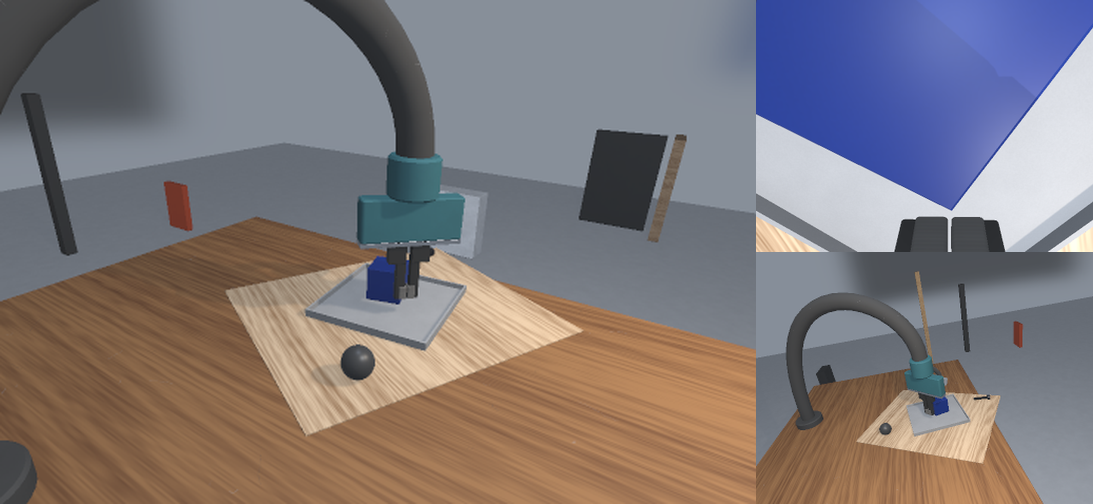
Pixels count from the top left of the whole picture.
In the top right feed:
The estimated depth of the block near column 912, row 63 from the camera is 4.5 centimeters.
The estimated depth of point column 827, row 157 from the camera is 11.0 centimeters.
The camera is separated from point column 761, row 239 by 13.5 centimeters.
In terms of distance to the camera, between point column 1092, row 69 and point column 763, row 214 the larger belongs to point column 763, row 214.
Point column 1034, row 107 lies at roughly 9.3 centimeters from the camera.
